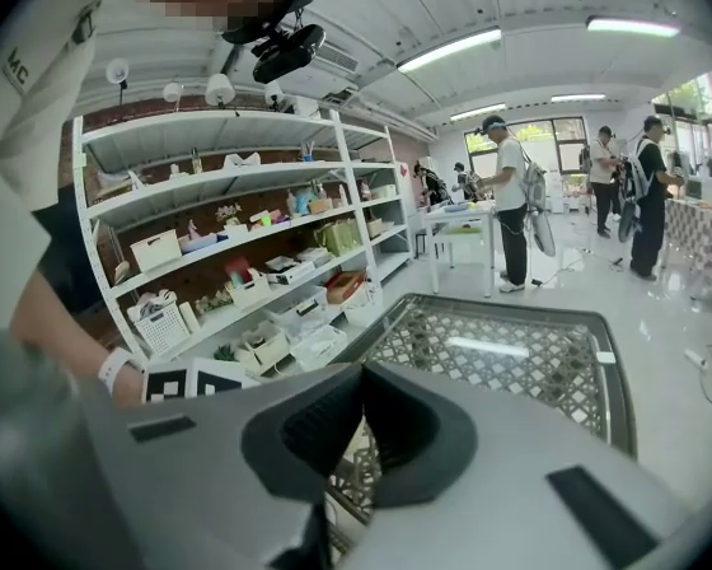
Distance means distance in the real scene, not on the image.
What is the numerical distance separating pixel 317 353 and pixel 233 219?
1.19m

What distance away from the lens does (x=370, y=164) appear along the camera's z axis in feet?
6.14

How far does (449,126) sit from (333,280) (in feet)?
17.14

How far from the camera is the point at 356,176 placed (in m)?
2.42

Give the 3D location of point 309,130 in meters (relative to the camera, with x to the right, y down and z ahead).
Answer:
(-0.449, -1.433, 1.449)

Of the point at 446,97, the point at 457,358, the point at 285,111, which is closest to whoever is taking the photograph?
the point at 457,358

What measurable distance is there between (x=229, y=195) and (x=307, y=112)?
3.320 ft

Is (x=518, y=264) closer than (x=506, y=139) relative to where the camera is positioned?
No

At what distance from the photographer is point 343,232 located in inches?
67.73

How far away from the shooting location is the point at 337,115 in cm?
145.3

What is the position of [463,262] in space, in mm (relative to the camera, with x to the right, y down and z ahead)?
(1421, -279, 2320)

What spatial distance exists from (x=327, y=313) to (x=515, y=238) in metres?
1.68

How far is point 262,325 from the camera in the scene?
5.054 feet

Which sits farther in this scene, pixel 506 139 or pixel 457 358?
pixel 506 139

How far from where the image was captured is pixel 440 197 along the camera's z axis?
313.8 centimetres

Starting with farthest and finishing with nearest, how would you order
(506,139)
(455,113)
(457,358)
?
1. (455,113)
2. (506,139)
3. (457,358)

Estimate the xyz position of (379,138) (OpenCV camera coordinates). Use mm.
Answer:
(297, -1905, 2076)

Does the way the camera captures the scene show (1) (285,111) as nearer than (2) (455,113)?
Yes

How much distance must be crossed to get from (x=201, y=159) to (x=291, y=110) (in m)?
0.92

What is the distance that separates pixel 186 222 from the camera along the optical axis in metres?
1.23

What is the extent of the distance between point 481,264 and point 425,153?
4.32 m

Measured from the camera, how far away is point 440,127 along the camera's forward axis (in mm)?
3952

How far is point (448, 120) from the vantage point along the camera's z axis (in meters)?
3.59
